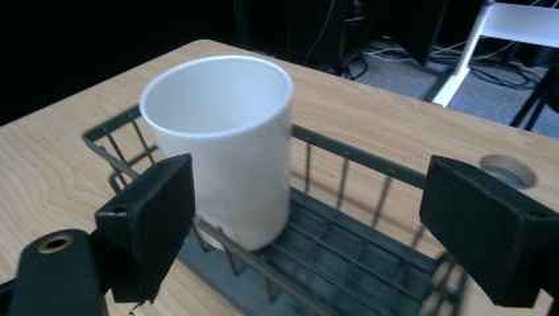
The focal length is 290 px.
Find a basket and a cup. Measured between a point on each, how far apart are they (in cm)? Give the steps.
Basket: at (343, 250), depth ≈ 19.5 cm
Cup: at (227, 163), depth ≈ 12.6 cm
Difference in the image plane ≈ 9.0 cm
Depth difference = 19.5 - 12.6 = 6.9 cm
Distance = √(difference in the image plane² + depth difference²) = √(9.0² + 6.9²) = 11.3 cm
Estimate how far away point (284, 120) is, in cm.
13.3
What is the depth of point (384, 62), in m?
1.776
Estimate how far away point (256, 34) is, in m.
1.529
